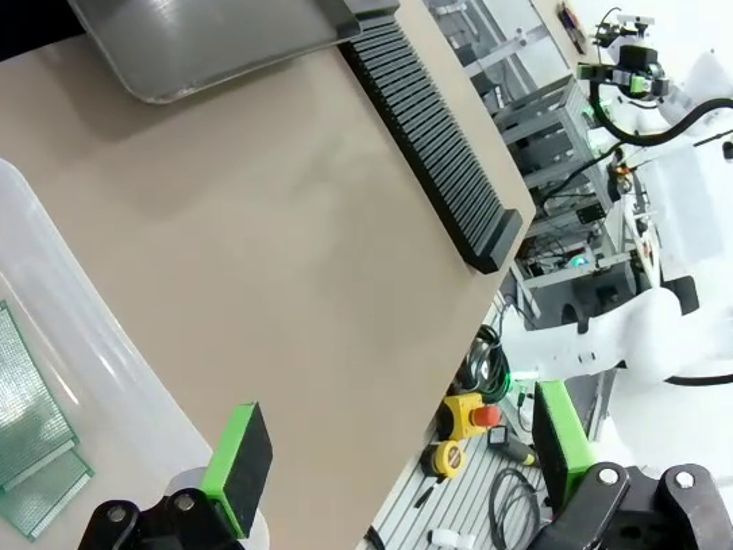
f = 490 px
Query: What's the distance to the point at (285,97) from the camera position? Answer in cm. No need to be exact.
Result: 57 cm
Query: What's the distance to the point at (280,277) from the camera position? Answer in cm. No need to be exact.
Result: 50 cm
Query: What's the distance to the point at (532,477) from the camera position? Answer in cm. No need to be exact.
Result: 105 cm
Query: What's the distance to the point at (27,476) from the camera position? Answer in cm. No need to be exact.
Result: 28 cm
